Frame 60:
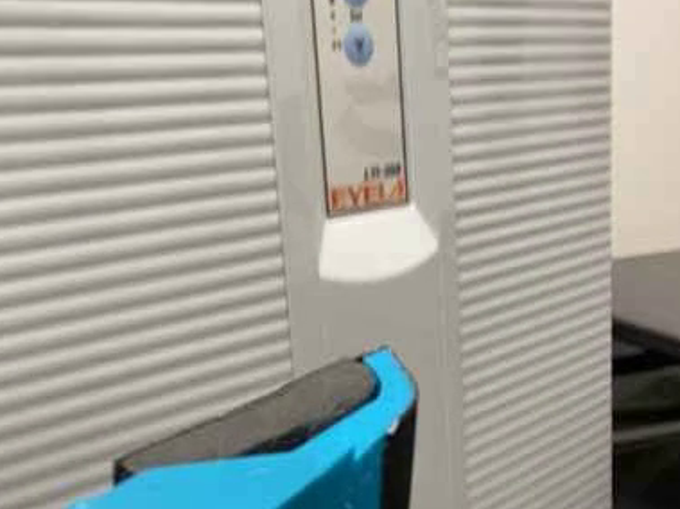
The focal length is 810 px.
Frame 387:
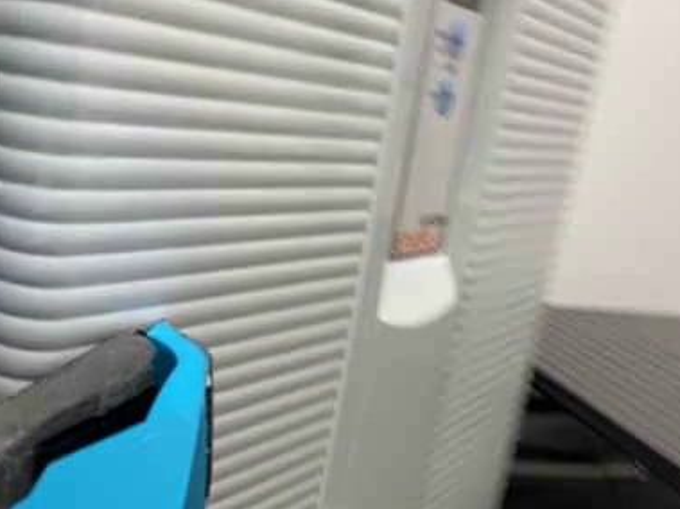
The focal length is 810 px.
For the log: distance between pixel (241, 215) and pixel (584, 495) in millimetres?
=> The distance is about 535 millimeters.
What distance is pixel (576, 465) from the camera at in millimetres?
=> That's 666 millimeters.
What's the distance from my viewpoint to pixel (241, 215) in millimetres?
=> The camera is 163 millimeters from pixel (241, 215).
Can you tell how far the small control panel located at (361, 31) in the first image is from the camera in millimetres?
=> I'd say 275 millimeters.
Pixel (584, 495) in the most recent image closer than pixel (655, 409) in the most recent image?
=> no
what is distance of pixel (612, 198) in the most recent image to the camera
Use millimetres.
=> Pixel (612, 198) in the most recent image sits about 710 millimeters away.
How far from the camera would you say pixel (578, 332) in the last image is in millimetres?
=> It's about 597 millimeters away.
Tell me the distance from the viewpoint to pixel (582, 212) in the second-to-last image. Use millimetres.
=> Estimated at 360 millimeters.
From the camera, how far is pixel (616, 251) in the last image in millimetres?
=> Approximately 721 millimeters.
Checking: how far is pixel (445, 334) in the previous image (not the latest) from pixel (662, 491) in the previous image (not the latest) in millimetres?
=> That's roughly 300 millimeters.
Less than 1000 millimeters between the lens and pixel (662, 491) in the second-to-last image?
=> yes
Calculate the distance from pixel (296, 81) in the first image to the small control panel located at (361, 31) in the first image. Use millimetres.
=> Approximately 33 millimeters.
